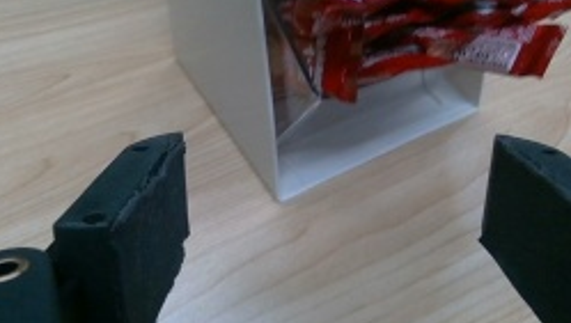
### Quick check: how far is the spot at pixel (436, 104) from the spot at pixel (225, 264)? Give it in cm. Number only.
15.6

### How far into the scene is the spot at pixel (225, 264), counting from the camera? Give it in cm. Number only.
21.7

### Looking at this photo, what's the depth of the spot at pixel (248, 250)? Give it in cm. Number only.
22.2

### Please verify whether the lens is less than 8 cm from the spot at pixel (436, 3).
No

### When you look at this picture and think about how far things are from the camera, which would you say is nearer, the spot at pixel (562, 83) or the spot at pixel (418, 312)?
spot at pixel (418, 312)

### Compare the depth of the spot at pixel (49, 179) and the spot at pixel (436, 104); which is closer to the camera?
spot at pixel (49, 179)

